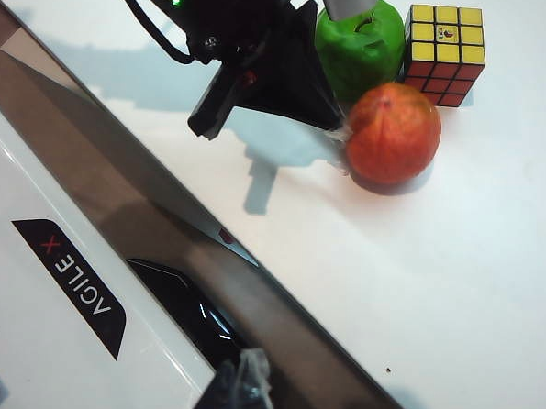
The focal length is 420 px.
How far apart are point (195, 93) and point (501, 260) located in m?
0.297

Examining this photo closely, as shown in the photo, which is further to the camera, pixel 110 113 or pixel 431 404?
pixel 110 113

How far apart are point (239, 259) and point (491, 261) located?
85.8cm

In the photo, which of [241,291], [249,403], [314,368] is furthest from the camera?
[241,291]

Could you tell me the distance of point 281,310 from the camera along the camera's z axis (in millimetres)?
1088

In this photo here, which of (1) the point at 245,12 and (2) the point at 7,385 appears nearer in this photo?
(1) the point at 245,12

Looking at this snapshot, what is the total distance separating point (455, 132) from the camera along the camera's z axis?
0.365 metres

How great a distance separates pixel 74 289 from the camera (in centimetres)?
33.5

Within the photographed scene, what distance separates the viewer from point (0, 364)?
0.315 m

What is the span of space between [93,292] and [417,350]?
0.831 feet

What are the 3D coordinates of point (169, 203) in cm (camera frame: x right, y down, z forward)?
(-27.9, -0.4, 112.7)

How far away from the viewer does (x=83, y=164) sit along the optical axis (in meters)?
1.247

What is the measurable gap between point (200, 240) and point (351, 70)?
0.901 meters

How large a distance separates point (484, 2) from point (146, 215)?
99.3 centimetres

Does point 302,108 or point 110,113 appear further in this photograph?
point 110,113

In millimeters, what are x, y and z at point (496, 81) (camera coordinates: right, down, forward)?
(204, -113, 381)

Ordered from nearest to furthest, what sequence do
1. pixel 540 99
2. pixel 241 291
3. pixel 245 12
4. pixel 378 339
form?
pixel 245 12
pixel 378 339
pixel 540 99
pixel 241 291

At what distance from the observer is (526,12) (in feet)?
1.326

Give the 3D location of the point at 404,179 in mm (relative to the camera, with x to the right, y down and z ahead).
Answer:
(101, -19, 321)

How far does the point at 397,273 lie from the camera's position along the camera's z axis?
12.89 inches

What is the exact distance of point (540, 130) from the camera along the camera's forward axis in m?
0.363

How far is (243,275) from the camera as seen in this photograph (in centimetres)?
112.4

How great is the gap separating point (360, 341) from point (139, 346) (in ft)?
0.549
